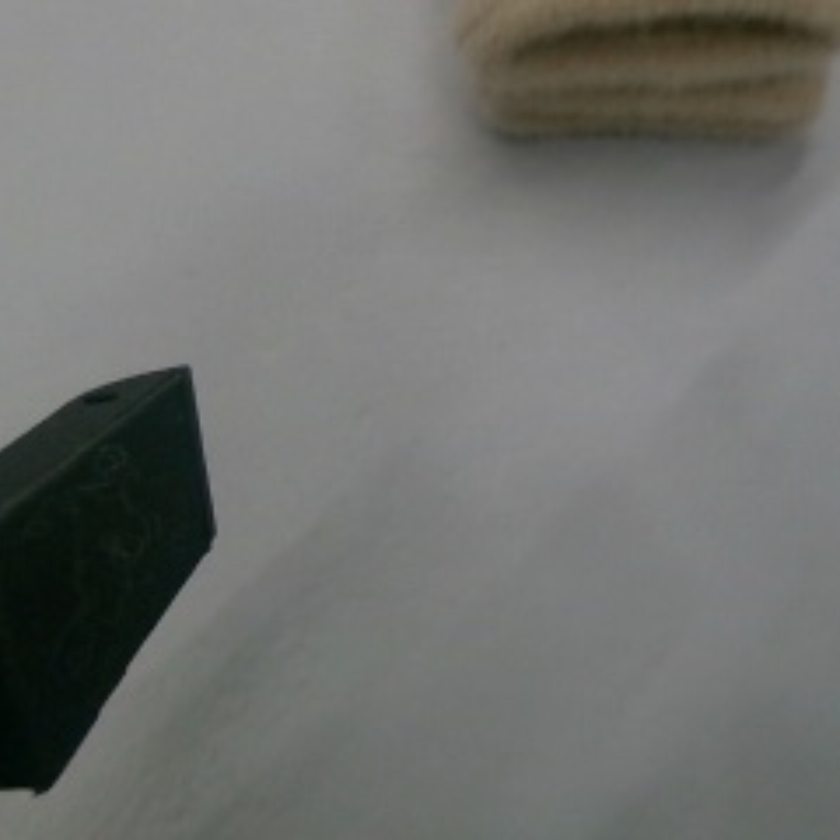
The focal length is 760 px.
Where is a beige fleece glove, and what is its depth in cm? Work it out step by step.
Location: (701, 68)
Opposite edges: (474, 68), (827, 68)
Apparent span = 827 − 474 = 353 px
Physical span ≈ 6.7 cm
Distance from the camera = focal length × physical span ÷ apparent span = 760 × 6.7 ÷ 353 = 14.4 cm
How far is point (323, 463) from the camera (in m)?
0.132
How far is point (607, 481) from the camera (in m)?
0.134
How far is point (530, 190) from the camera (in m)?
0.158
